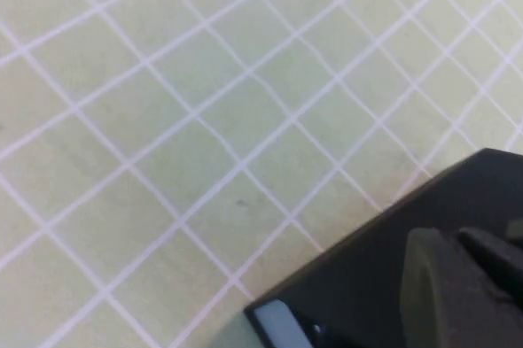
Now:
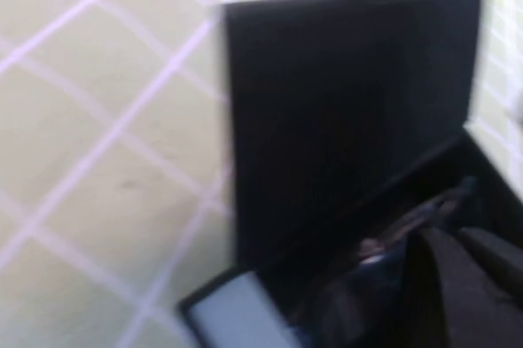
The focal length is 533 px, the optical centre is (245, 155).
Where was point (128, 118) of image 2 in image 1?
[250, 157]
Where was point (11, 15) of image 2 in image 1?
[190, 86]
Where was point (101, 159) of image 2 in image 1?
[229, 184]
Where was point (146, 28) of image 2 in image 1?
[274, 92]
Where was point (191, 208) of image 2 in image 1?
[280, 222]
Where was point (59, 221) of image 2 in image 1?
[200, 220]
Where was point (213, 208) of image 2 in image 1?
[295, 224]
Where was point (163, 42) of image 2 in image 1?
[284, 102]
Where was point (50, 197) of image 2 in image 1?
[197, 204]
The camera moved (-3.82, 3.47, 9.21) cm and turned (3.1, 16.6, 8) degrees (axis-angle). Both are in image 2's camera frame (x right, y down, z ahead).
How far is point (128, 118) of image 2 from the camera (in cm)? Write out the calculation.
Match in image 1: (250, 157)
Lens distortion: small
Without the rotation = (250, 157) rotated by (-3.1, -16.6, -8) degrees = (94, 197)
Parallax in y = 197 − 118 = 79 px
Pixels from centre = 197 − 155 = 42 px
Depth = (focal length × move down − pixels from centre × move ahead) ÷ parallax = (533 × 3.47 − 42 × 9.21) ÷ 79 = (1849.51 − 386.82) ÷ 79 = 1462.69 ÷ 79 = 18.5 cm
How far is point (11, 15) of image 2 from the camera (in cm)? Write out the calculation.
Match in image 1: (190, 86)
Lens distortion: small
Without the rotation = (190, 86) rotated by (-3.1, -16.6, -8) degrees = (18, 131)
Parallax in y = 131 − 15 = 116 px
Pixels from centre = 131 − 155 = -24 px
Depth = (focal length × move down − pixels from centre × move ahead) ÷ parallax = (533 × 3.47 − (-24) × 9.21) ÷ 116 = (1849.51 − (-221.04)) ÷ 116 = 2070.55 ÷ 116 = 17.8 cm
